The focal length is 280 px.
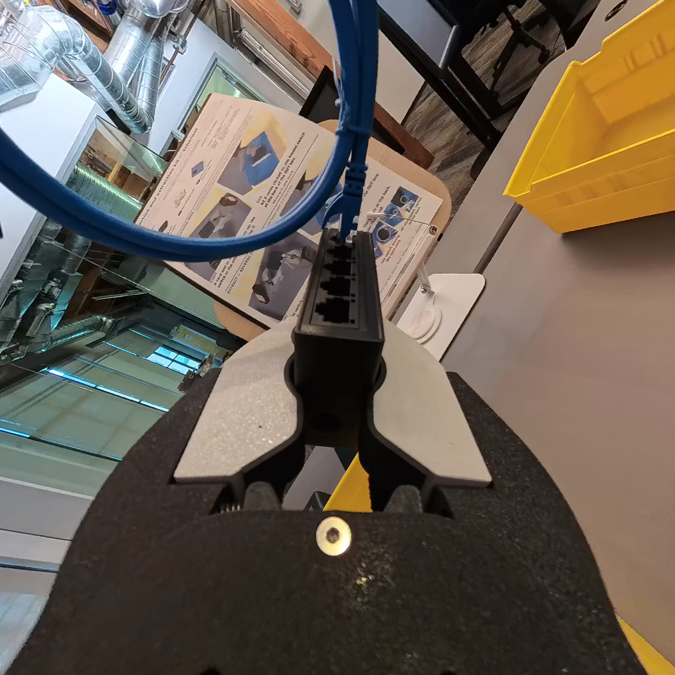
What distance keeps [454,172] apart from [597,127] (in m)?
2.310

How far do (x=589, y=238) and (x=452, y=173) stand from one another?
2452 mm

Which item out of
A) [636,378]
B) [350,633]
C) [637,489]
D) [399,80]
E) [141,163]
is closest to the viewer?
[350,633]

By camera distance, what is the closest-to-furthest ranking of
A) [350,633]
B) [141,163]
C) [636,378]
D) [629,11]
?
[350,633] < [636,378] < [629,11] < [141,163]

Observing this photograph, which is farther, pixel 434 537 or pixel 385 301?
pixel 385 301

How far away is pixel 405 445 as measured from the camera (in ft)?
0.227

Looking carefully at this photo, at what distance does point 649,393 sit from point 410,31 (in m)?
0.918

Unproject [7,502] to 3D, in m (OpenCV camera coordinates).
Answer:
(-2.580, 1.289, 2.217)

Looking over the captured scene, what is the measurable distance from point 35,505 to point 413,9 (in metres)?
3.762

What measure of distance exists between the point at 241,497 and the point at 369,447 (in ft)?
0.106

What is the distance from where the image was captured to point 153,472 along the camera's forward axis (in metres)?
0.062

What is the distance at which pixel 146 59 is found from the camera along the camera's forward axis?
2.604 m

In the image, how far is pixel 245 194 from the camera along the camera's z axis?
412 millimetres

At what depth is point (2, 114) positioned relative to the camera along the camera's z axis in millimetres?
1860

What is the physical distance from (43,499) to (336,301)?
11.493ft

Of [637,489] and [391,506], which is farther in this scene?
[637,489]

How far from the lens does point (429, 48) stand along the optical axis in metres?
0.716

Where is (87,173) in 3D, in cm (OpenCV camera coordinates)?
(-264.5, -172.8, 299.0)

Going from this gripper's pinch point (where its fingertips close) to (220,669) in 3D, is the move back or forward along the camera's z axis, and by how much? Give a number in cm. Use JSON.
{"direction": "back", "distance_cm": 10.7}

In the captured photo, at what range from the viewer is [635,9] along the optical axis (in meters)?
0.503

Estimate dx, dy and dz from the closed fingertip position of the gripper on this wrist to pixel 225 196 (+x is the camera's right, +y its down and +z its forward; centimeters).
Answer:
(-16.4, -20.1, 27.6)

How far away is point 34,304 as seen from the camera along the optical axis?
3.149 m

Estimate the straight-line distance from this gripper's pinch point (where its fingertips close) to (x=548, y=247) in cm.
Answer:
40.1

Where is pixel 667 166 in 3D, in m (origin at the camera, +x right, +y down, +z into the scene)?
(0.284, -0.148, 0.244)

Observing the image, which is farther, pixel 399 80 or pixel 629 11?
pixel 399 80

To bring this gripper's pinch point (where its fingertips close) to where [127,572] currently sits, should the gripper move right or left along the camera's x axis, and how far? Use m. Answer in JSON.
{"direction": "left", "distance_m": 0.033}

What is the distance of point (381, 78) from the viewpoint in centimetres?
427.4
